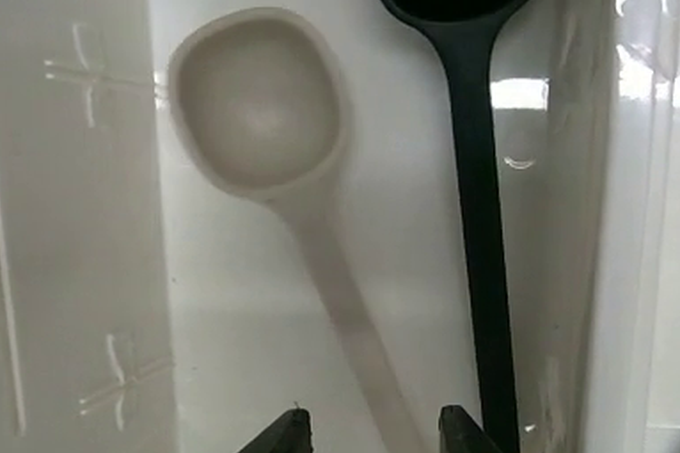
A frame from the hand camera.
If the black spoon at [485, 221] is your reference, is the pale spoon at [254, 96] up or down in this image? Up
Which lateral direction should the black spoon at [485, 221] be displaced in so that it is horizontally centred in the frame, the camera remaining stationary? Left
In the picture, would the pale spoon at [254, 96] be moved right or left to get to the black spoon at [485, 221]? Right
